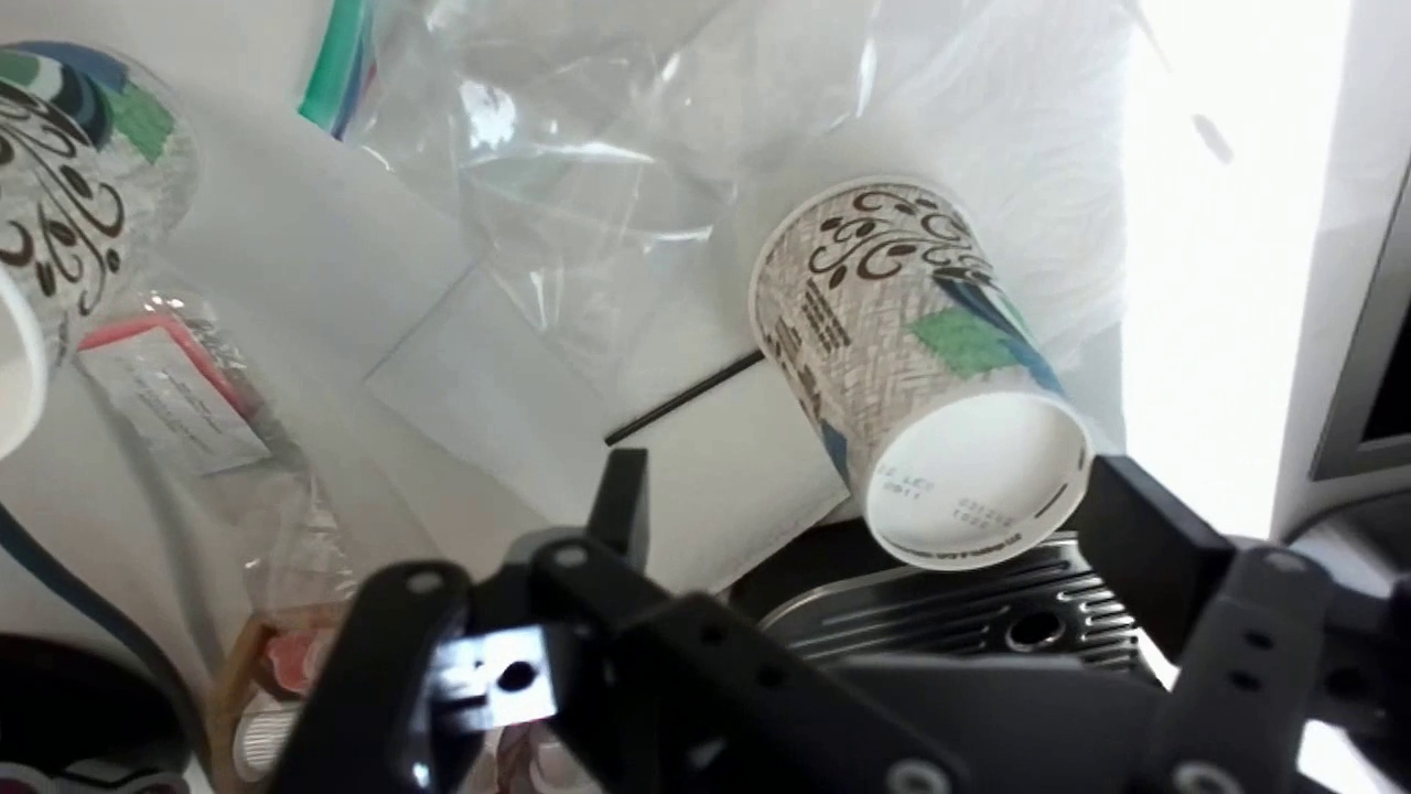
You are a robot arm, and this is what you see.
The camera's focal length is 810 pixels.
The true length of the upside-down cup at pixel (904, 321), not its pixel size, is 0.137 m.
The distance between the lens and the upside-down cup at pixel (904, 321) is 0.227 m.
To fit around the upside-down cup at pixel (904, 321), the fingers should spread 0.066 m.
